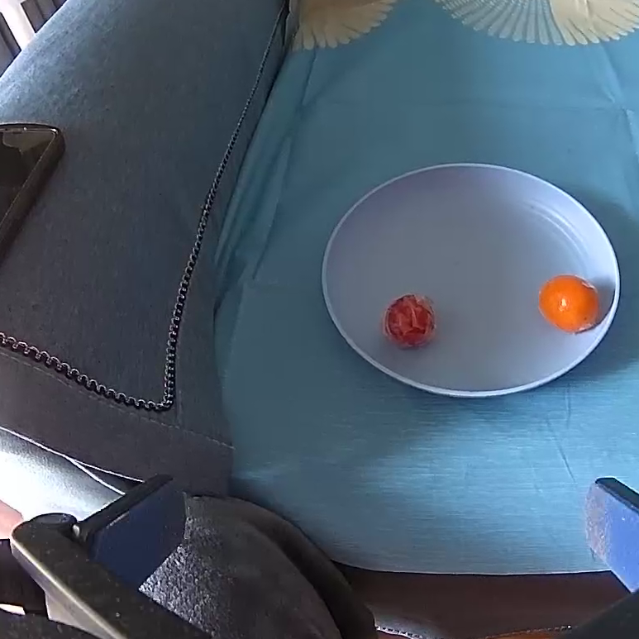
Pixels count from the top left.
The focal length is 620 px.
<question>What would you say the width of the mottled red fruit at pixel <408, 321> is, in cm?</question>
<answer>Something like 3 centimetres.</answer>
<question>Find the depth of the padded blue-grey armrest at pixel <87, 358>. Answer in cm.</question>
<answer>Roughly 29 centimetres.</answer>
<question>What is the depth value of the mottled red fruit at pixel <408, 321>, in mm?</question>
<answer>I'd estimate 382 millimetres.</answer>
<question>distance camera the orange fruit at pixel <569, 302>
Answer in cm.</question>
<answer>I'd say 38 centimetres.</answer>
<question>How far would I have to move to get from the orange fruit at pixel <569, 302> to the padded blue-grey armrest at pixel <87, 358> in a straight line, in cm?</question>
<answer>About 28 centimetres, straight-line.</answer>
